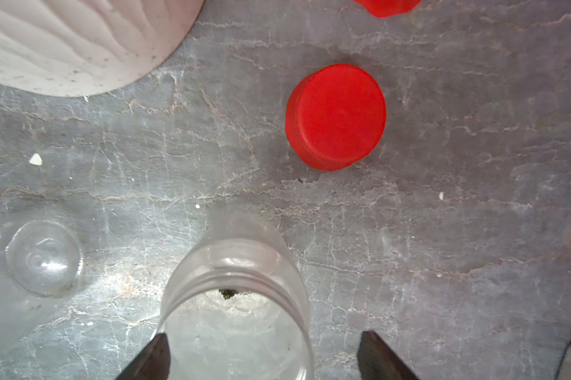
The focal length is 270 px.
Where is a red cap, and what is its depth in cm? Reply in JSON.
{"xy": [335, 111], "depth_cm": 18.6}
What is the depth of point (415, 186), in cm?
22.6
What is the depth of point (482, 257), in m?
0.235
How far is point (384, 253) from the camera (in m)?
0.230
